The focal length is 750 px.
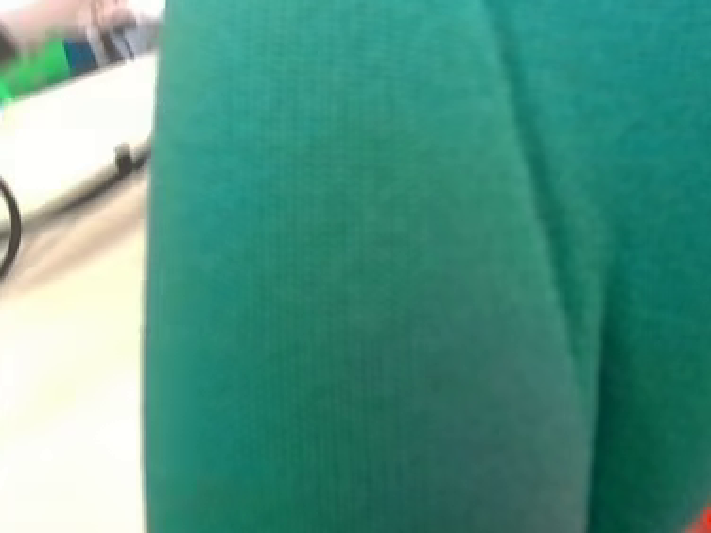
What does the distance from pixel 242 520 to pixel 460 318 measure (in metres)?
0.021

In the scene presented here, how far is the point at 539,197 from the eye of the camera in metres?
0.054

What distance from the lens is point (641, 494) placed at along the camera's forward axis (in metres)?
0.062

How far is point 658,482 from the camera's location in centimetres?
6.2

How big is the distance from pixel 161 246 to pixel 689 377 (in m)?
0.041

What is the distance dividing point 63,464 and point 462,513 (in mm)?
284

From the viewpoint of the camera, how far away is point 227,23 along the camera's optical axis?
0.167 ft

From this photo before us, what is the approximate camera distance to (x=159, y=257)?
0.055 meters

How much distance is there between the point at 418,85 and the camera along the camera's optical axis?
1.95 inches

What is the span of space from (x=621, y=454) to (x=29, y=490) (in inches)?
11.12

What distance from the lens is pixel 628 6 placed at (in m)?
0.052

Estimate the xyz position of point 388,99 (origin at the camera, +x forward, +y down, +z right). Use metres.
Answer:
(0.049, -0.011, 0.002)

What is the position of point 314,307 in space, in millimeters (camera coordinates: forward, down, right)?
(50, 3, -3)

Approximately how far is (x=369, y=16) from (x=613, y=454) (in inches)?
1.54

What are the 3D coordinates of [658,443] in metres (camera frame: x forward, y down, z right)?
(0.060, 0.014, 0.024)

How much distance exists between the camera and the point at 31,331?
1.237 ft

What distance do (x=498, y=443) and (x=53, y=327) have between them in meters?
0.365

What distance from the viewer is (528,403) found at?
0.054 meters
